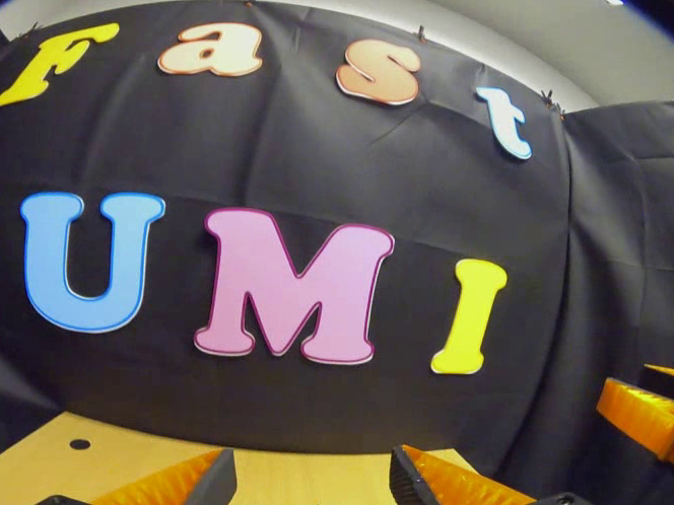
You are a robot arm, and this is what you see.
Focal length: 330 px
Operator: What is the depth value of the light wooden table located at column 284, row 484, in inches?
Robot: 19.4 in
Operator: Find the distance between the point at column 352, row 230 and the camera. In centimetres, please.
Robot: 61.7 cm
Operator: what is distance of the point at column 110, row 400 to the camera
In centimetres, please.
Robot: 53.7 cm
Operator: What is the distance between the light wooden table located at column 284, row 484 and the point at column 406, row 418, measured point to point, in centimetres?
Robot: 32.3 cm
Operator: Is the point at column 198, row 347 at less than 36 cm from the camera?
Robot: No
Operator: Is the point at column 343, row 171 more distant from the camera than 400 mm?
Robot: Yes
